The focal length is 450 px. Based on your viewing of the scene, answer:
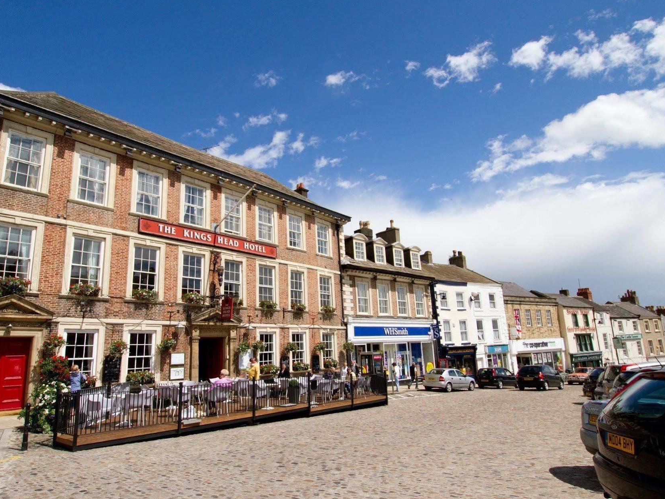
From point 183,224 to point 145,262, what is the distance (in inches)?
94.1

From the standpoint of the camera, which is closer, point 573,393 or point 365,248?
point 573,393

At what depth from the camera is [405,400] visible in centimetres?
2014

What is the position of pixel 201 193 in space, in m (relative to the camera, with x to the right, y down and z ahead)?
(-5.95, -2.54, 20.05)

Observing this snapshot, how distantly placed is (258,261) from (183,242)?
160 inches

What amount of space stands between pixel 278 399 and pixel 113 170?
10717 millimetres

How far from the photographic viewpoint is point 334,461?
26.5 ft

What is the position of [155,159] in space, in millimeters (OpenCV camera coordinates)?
(-7390, -3717, 18323)

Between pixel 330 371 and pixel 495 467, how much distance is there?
51.4 ft

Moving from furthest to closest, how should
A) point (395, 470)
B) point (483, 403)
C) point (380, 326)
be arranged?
point (380, 326) > point (483, 403) > point (395, 470)

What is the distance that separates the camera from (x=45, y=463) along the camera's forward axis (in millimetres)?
7913

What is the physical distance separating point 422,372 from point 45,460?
86.8 feet

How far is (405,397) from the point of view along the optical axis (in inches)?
849

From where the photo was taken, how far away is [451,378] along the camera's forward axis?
2629cm

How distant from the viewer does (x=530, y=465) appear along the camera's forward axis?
773 centimetres

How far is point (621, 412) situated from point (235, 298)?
55.8 ft

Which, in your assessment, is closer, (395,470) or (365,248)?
(395,470)

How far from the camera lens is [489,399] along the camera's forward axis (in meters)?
20.6

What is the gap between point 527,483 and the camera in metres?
6.64

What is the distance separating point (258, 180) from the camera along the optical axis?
2561 centimetres

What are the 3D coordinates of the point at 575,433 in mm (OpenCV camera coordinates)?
(5753, 4372, 10821)

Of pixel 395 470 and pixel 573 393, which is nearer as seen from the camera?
pixel 395 470

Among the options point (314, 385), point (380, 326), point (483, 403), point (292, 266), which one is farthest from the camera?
point (380, 326)
